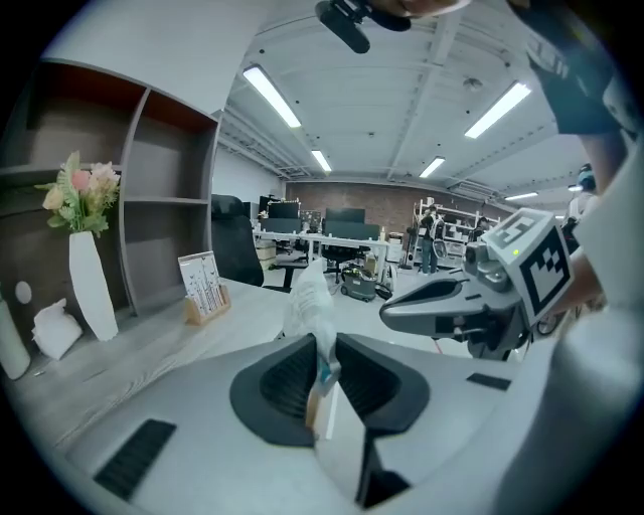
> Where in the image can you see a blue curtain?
no blue curtain in view
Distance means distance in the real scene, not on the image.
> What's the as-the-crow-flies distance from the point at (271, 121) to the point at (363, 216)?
2.5 metres
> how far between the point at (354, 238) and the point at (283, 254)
2.5 metres
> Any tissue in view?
yes
